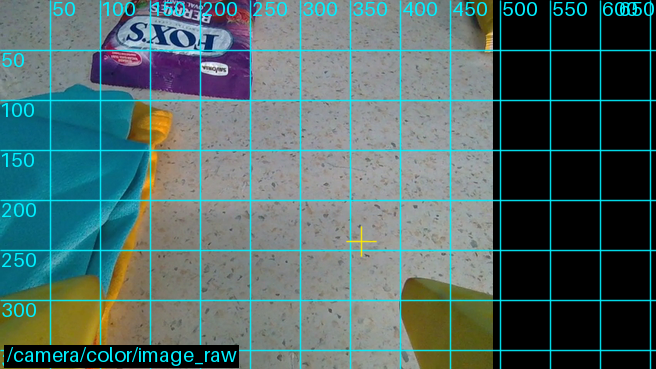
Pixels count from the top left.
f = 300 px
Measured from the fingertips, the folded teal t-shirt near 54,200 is 94mm away.
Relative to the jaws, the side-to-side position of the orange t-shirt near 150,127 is 67mm to the left.
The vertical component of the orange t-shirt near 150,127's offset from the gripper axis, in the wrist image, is 16mm up.
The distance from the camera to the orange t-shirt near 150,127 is 199mm.
